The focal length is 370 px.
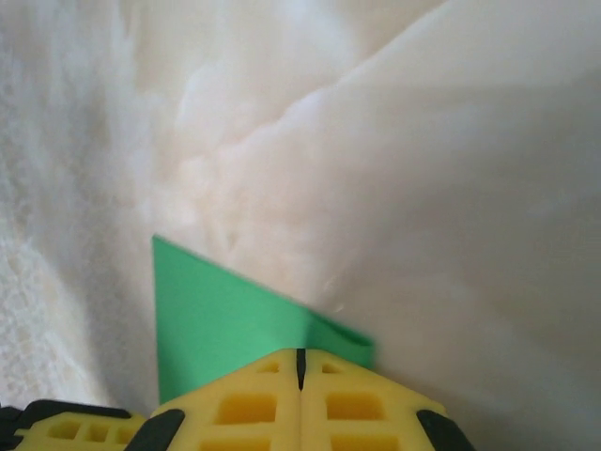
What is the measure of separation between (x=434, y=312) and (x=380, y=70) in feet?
0.157

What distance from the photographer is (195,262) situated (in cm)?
12.3

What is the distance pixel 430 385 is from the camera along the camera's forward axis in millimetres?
75

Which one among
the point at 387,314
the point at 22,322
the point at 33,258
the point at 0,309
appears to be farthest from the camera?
the point at 0,309

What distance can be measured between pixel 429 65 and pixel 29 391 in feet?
1.397

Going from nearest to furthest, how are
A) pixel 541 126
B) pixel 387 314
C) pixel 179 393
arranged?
pixel 541 126 < pixel 387 314 < pixel 179 393

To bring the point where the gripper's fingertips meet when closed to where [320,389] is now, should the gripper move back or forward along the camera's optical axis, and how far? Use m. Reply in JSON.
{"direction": "back", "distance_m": 0.023}

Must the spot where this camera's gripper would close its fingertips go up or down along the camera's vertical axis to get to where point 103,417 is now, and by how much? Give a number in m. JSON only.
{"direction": "down", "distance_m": 0.045}

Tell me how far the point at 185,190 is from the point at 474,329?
92 millimetres

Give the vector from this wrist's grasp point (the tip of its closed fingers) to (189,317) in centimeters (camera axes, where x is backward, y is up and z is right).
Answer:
(-3.8, 0.4, -4.0)

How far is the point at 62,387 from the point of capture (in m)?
0.264

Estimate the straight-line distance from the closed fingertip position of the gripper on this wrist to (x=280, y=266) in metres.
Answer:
0.027

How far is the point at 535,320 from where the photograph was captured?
6.1 cm

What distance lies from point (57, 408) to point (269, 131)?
0.151m

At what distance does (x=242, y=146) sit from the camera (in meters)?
0.099

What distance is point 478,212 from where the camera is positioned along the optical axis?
0.208 ft

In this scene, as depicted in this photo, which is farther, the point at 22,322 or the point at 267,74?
the point at 22,322

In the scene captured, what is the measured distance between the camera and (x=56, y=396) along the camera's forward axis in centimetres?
27.9

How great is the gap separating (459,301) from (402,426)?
0.080 feet

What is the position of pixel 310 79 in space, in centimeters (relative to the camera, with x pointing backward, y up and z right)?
(-8.1, 3.3, 0.2)

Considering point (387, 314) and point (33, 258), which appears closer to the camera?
point (387, 314)

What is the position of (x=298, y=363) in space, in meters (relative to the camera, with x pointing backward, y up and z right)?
(-0.081, -0.029, -0.001)

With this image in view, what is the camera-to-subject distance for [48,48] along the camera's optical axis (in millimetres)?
173

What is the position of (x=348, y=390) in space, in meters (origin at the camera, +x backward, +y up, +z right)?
(-0.071, -0.031, 0.009)

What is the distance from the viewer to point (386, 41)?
6.9 centimetres

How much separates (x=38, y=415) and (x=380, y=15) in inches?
7.26
